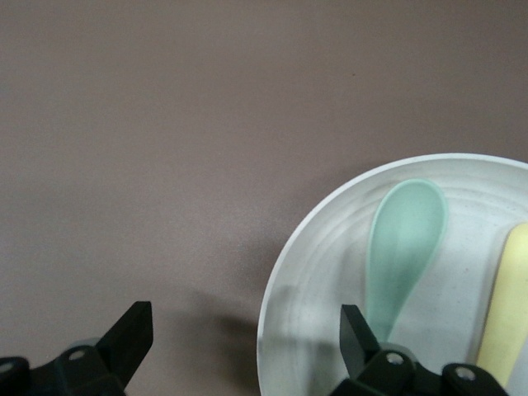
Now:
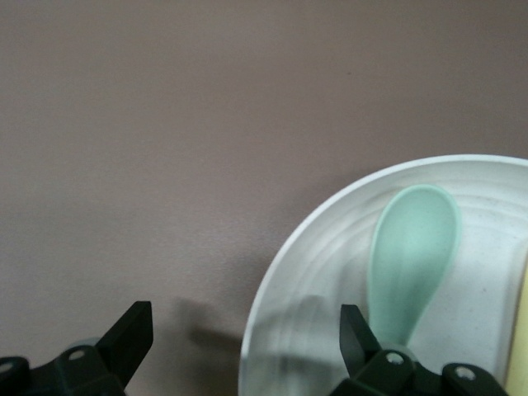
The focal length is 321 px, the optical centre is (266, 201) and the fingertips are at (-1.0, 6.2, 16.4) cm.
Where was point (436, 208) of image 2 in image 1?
[427, 199]
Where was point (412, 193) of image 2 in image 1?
[406, 186]
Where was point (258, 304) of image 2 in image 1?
[271, 282]
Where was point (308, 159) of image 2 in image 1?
[316, 153]
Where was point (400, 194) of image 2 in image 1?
[396, 187]
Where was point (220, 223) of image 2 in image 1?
[237, 211]
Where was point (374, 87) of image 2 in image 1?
[377, 87]
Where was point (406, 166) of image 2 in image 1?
[402, 162]
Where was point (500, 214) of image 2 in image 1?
[483, 205]
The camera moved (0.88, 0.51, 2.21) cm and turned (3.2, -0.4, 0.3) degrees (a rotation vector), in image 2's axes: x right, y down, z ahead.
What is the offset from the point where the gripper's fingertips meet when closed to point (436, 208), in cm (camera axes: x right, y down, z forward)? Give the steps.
In image 1: (427, 199)
Lens distortion: small
Without the rotation = (427, 199) rotated by (-3.2, 0.4, -0.3) degrees = (430, 216)
Shift in y = 216 − 208 = 8 px, too small to triangulate
Depth ≈ 16.0 cm
Right of the camera = (x − centre x) × depth / focal length = (436 − 266) × 16.0 / 321 = 8.5 cm
Down from the camera = (y − centre y) × depth / focal length = (208 − 201) × 16.0 / 321 = 0.3 cm
Offset = (right, down, depth) − fingertips = (8.5, 0.3, 16.0) − (-1.0, 6.2, 16.4) = (9.5, -5.9, -0.4) cm
Would the fingertips close on that exact spot? no
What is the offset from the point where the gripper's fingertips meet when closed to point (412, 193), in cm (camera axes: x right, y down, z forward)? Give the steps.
In image 1: (406, 186)
Lens distortion: small
Without the rotation = (406, 186) rotated by (-3.2, 0.4, -0.3) degrees = (408, 203)
Shift in y = 203 − 193 = 10 px
Pixels from centre = 203 − 201 = 2 px
Depth = (focal length × move down − pixels from centre × move ahead) / shift = (321 × 0.51 − 2 × 2.21) / 10 = (163.71 − 4.42) / 10 = 159.29 / 10 = 15.9 cm
Right of the camera = (x − centre x) × depth / focal length = (412 − 266) × 15.9 / 321 = 7.2 cm
Down from the camera = (y − centre y) × depth / focal length = (193 − 201) × 15.9 / 321 = -0.4 cm
Offset = (right, down, depth) − fingertips = (7.2, -0.4, 15.9) − (-1.0, 6.2, 16.4) = (8.2, -6.6, -0.5) cm
Would the fingertips close on that exact spot? no
